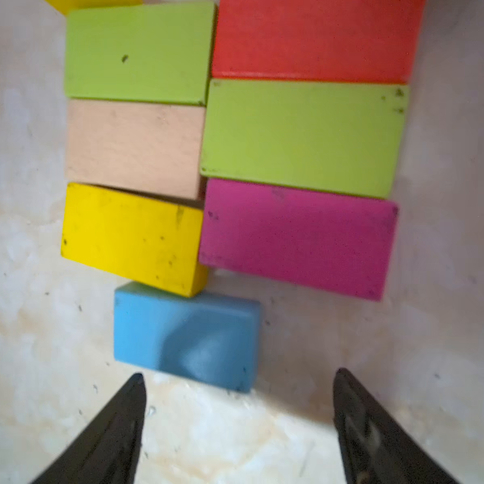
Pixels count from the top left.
Question: Fingertips: closer than 6 cm to the blue block at pixel (186,334)? Reply YES or NO.
Answer: YES

